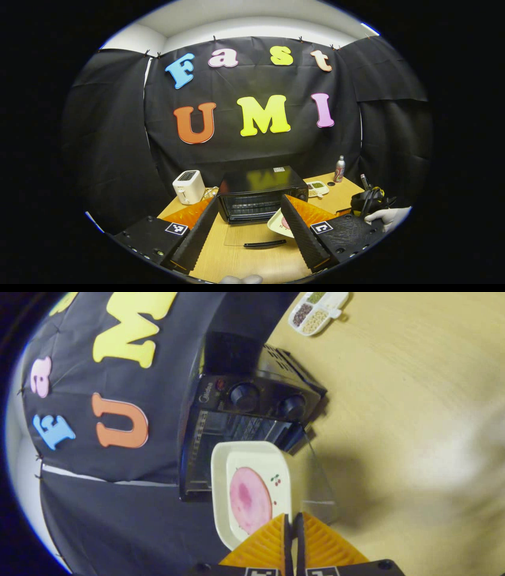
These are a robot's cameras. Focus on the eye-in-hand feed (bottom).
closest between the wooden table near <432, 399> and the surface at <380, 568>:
The surface at <380, 568>
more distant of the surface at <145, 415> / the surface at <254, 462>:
The surface at <145, 415>
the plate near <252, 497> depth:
0.187 meters
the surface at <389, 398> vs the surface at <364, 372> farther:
The surface at <364, 372>
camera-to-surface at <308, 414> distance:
0.283 meters
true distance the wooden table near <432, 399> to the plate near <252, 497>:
0.224 meters
